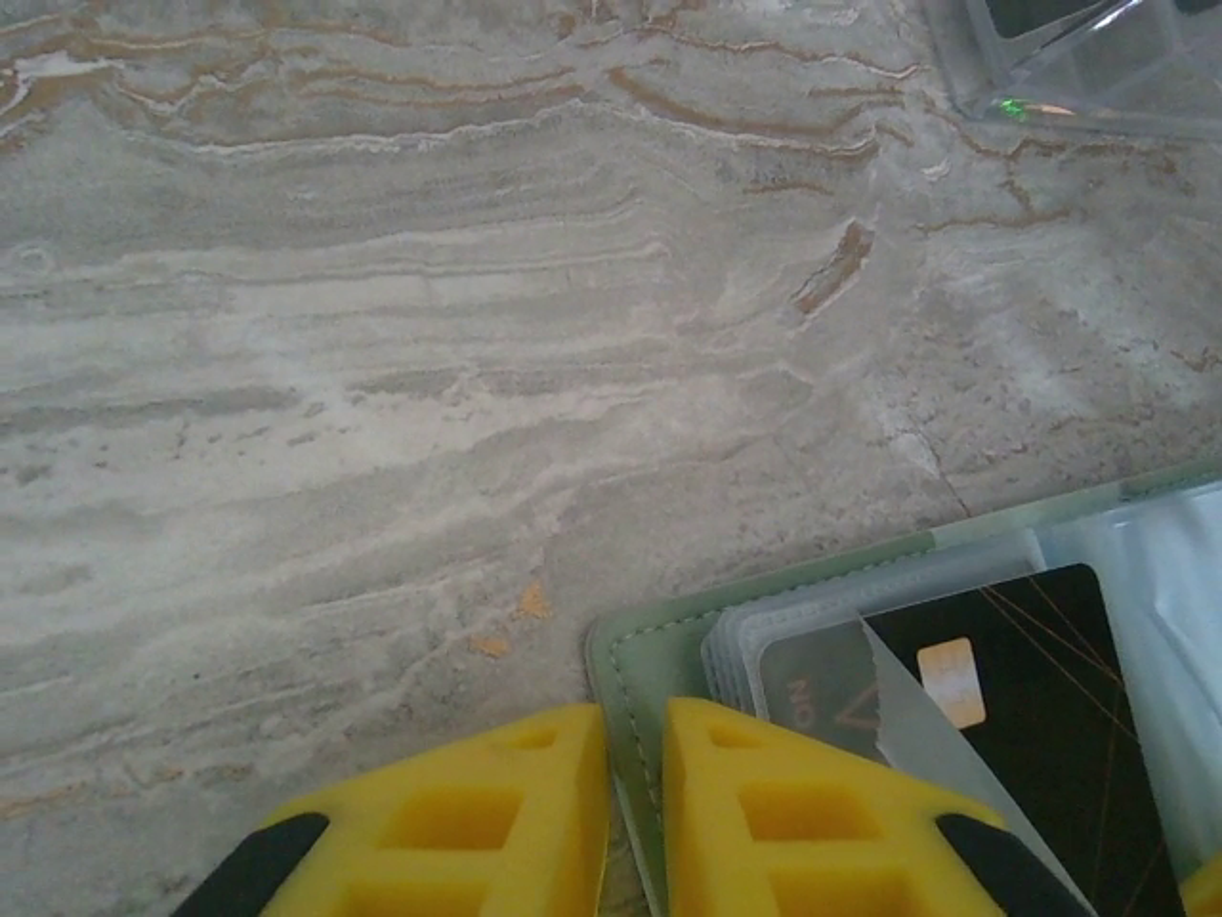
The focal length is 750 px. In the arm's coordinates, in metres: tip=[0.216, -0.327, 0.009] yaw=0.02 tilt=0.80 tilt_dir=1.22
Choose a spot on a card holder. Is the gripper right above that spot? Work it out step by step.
Card holder: at (627, 660)
Spot straight below the gripper: (623, 740)
Error right in the image ≈ 0.000 m
Error up in the image ≈ 0.010 m
Image right, in the arm's axes = (cos(yaw), sin(yaw)) = (cos(0.02), sin(0.02)) = (1.000, 0.020)
Image up, in the arm's axes = (-sin(yaw), cos(yaw)) = (-0.020, 1.000)
Move = error right × image right + error up × image up = 0.000 × (1.000, 0.020) + 0.010 × (-0.020, 1.000) = (0.000, 0.010) m
New position = tip + move = (0.216, -0.327) + (0.000, 0.010) = (0.216, -0.317) m
Distance to move = √(0.000² + 0.010²) = 0.010 m
Lined up (within 0.02 m)? 0.010 < 0.02, so yes
